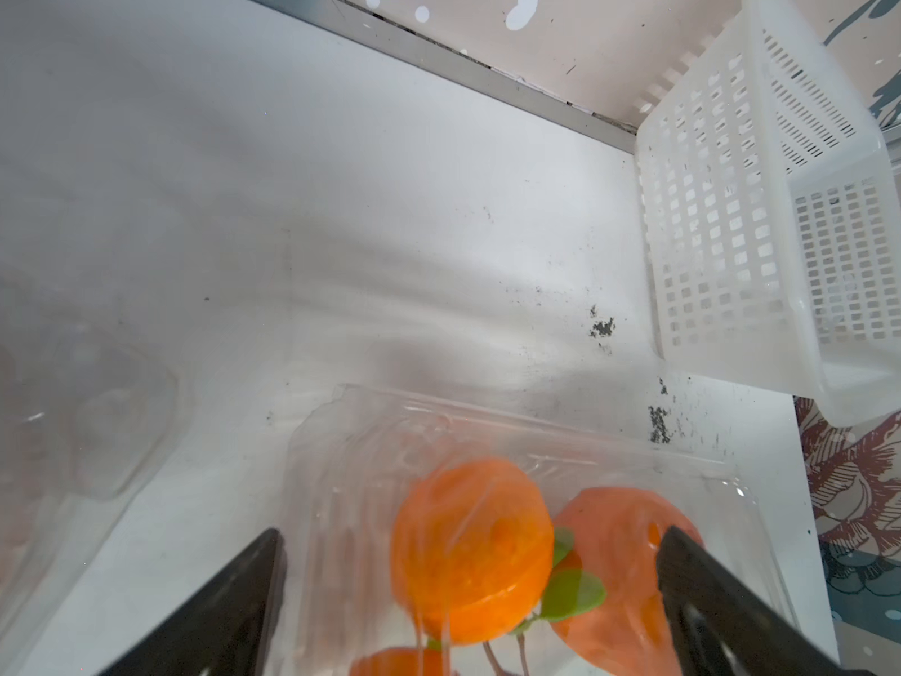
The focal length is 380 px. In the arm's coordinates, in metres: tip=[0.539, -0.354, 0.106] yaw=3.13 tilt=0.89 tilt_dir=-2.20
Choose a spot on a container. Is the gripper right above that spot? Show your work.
Container: at (57, 412)
Where the gripper would land: (356, 494)
Error right in the picture ≈ -0.095 m
Error up in the picture ≈ 0.032 m
Picture right, in the arm's axes = (cos(yaw), sin(yaw)) = (cos(3.13), sin(3.13)) = (-1.000, 0.012)
Picture up, in the arm's axes = (-sin(yaw), cos(yaw)) = (-0.012, -1.000)
Move = error right × picture right + error up × picture up = -0.095 × (-1.000, 0.012) + 0.032 × (-0.012, -1.000) = (0.095, -0.033) m
Target = tip + move = (0.539, -0.354) + (0.095, -0.033) = (0.634, -0.387) m
Distance to move = √(0.095² + (-0.033)²) = 0.101 m
Lined up (within 0.02 m)? 0.101 ≥ 0.02, so no
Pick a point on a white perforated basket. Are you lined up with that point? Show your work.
White perforated basket: at (782, 259)
Where the gripper would land: (356, 494)
Error right in the picture ≈ 0.191 m
Error up in the picture ≈ 0.107 m
Picture right, in the arm's axes = (cos(yaw), sin(yaw)) = (cos(3.13), sin(3.13)) = (-1.000, 0.012)
Picture up, in the arm's axes = (-sin(yaw), cos(yaw)) = (-0.012, -1.000)
Move = error right × picture right + error up × picture up = 0.191 × (-1.000, 0.012) + 0.107 × (-0.012, -1.000) = (-0.192, -0.105) m
Target = tip + move = (0.539, -0.354) + (-0.192, -0.105) = (0.347, -0.459) m
Distance to move = √((-0.192)² + (-0.105)²) = 0.219 m
Lined up (within 0.02 m)? 0.219 ≥ 0.02, so no
